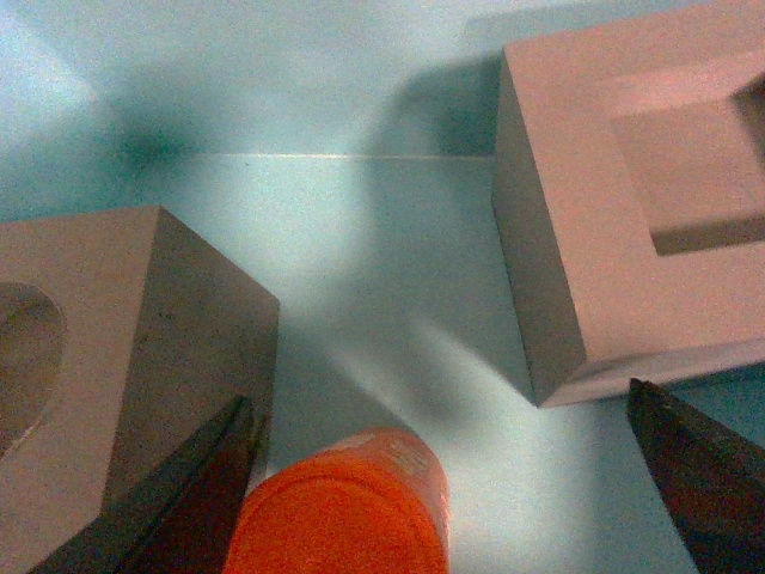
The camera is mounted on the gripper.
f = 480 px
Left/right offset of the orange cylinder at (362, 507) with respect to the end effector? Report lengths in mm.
12 millimetres left
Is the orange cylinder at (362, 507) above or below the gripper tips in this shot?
below
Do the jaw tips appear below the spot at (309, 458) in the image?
no
